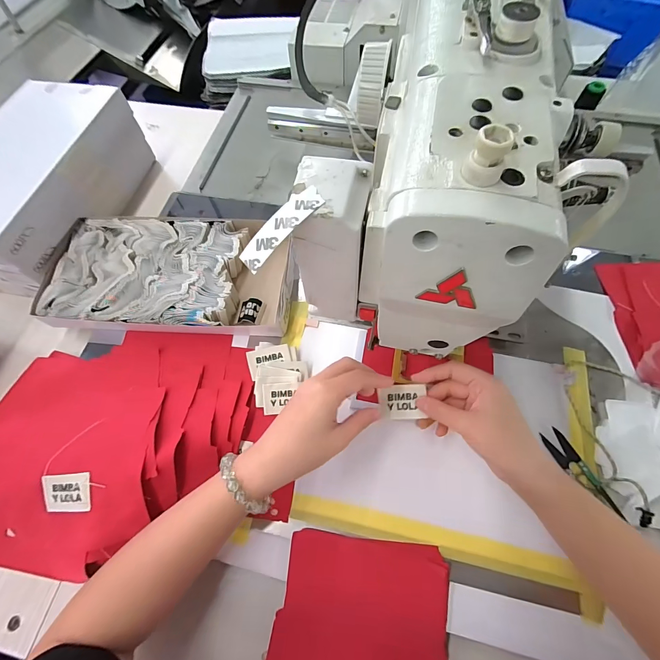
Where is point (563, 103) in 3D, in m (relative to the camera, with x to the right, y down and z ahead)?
(0.143, -0.139, 0.206)

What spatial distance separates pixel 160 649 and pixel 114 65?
4.506 feet

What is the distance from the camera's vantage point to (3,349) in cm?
45.8

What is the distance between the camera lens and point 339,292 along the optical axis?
0.859 feet

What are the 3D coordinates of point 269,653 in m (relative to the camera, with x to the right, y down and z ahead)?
(-0.055, 0.294, 0.306)

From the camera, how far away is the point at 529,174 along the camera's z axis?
6.93 inches

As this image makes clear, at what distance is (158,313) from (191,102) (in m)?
0.975

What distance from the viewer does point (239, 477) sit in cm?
27.3

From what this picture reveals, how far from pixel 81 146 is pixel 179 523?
1.613 feet

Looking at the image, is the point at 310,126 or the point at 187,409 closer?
the point at 187,409

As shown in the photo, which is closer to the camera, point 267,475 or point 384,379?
point 267,475

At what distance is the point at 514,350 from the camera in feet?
1.330

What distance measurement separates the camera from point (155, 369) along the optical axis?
40.3 centimetres

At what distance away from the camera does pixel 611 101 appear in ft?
2.385

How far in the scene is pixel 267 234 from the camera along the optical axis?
0.621ft

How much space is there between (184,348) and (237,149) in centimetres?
40.5

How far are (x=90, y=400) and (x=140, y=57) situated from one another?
118.5cm

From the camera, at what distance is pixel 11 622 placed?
1.064 feet

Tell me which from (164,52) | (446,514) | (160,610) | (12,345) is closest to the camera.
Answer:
(160,610)

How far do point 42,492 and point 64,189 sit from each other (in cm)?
36.8

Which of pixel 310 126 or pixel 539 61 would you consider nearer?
pixel 539 61

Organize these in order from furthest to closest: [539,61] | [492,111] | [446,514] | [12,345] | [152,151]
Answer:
1. [152,151]
2. [12,345]
3. [446,514]
4. [539,61]
5. [492,111]

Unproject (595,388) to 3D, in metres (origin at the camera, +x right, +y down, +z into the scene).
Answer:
(0.303, 0.067, 0.385)
